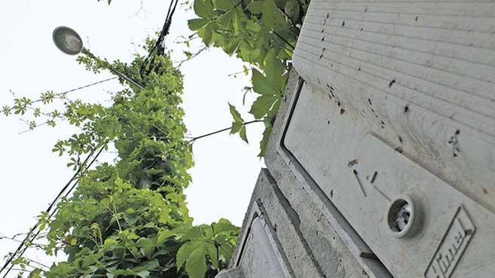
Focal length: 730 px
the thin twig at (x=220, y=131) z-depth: 3142 millimetres
